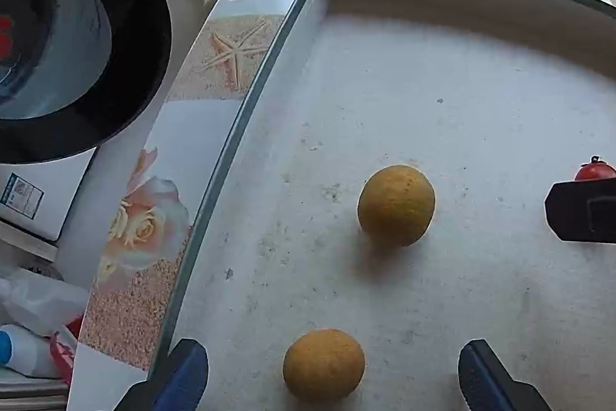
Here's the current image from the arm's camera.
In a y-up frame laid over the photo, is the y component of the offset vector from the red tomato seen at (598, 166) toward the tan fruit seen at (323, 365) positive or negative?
negative
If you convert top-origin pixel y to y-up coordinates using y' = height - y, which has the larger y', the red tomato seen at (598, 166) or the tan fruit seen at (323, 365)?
the red tomato
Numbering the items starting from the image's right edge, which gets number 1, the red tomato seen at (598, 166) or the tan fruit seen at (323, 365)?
the red tomato
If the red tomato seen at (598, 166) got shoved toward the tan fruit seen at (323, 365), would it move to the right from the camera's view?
no
